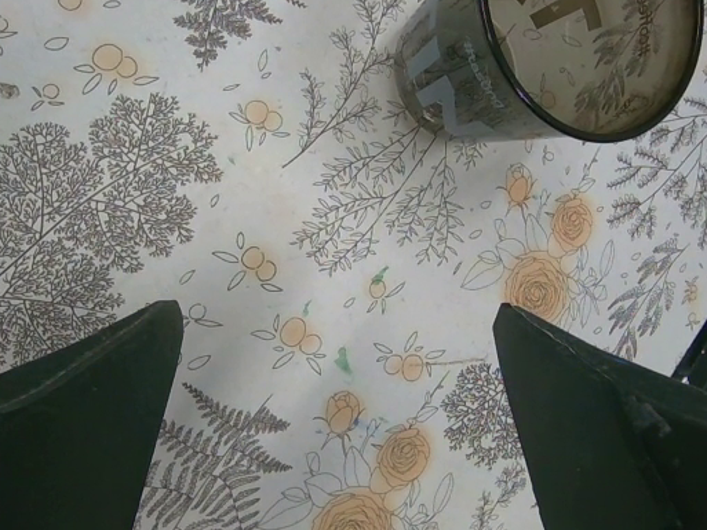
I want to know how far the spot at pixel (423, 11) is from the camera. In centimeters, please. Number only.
20.0

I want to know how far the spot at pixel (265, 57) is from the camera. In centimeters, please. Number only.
22.4

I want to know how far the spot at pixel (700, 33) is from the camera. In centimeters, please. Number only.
18.0

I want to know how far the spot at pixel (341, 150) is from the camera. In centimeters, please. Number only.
23.8

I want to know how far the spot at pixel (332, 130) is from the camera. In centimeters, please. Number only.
23.6

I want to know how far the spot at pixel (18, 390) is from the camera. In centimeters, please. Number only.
8.5

